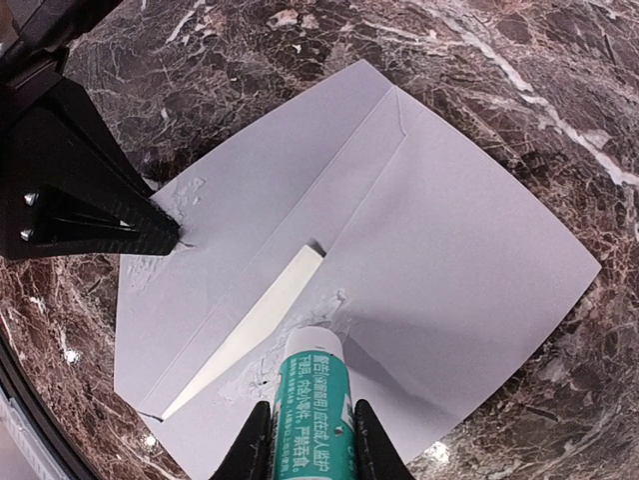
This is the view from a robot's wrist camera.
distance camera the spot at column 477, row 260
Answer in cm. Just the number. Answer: 11.8
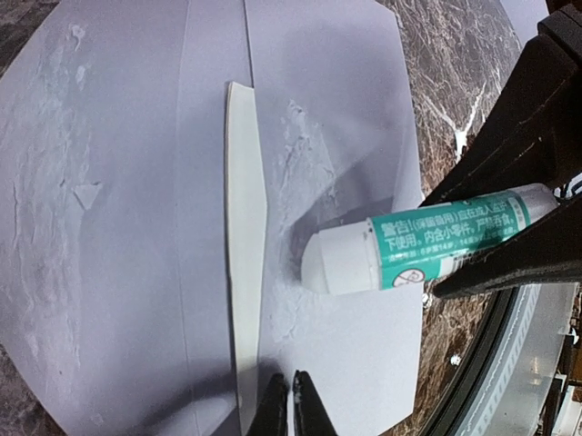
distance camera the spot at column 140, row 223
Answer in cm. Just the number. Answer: 7.6
